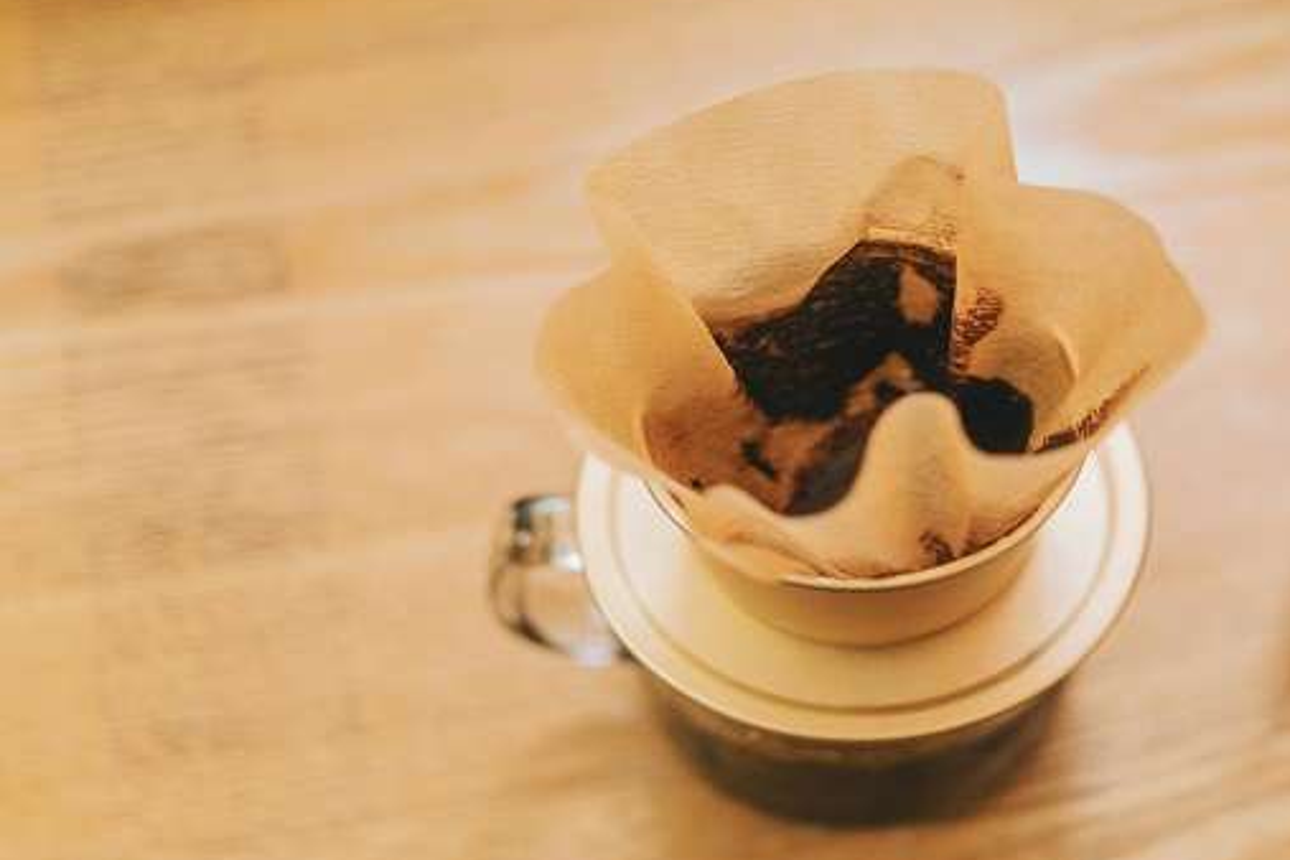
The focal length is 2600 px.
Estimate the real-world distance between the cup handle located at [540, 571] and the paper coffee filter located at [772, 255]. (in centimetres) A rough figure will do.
Approx. 11 cm

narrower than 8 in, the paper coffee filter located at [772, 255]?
Yes

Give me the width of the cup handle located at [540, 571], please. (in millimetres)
Approx. 22 mm

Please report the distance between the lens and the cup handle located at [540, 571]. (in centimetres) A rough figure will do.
Approx. 58 cm

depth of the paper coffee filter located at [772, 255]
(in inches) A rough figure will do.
Approx. 20 in

